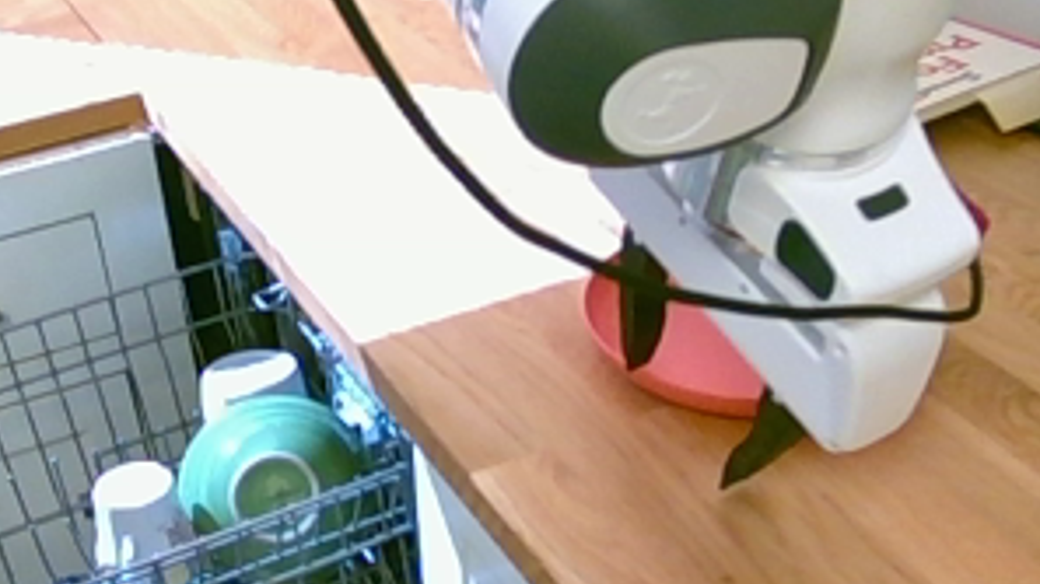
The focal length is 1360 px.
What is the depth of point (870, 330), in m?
0.516
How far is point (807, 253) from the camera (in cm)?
50.9
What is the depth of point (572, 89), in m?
0.431
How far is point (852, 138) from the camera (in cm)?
49.4
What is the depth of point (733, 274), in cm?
58.4
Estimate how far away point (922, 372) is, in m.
0.540
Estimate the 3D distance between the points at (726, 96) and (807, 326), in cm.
14.5
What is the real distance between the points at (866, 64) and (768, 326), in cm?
13.3
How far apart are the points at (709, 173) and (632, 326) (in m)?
0.175
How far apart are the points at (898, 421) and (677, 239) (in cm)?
12.8
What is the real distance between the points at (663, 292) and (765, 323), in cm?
10.0
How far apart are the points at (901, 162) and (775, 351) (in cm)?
9.5
